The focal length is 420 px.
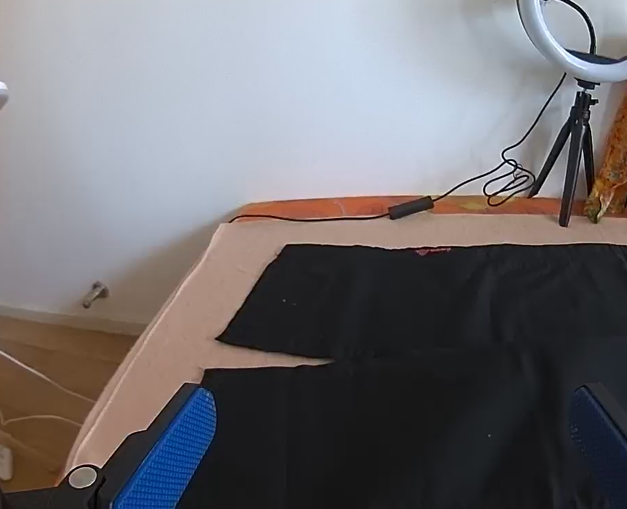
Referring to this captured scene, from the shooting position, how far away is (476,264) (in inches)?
19.16

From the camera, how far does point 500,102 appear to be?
1.975 feet

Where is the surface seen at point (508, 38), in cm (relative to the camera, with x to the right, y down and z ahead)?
(28.7, -34.2, 54.5)

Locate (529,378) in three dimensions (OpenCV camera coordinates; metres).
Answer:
(0.166, 0.098, 0.289)

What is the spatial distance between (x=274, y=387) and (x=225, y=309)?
15.4 cm

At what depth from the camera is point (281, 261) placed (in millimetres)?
564

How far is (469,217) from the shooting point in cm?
61.3

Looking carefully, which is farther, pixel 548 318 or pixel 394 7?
pixel 394 7

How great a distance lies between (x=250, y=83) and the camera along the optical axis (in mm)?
679

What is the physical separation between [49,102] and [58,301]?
592 mm

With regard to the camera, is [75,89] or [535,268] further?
[75,89]

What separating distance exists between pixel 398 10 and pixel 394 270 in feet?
1.32

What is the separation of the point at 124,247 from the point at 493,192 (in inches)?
31.39

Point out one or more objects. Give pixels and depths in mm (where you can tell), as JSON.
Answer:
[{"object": "black pants", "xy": [489, 369], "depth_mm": 309}, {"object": "ring light", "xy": [596, 2]}]

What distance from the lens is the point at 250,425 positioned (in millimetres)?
335

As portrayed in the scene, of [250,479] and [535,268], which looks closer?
[250,479]

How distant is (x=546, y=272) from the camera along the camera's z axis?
17.71 inches

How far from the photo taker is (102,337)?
42.36 inches
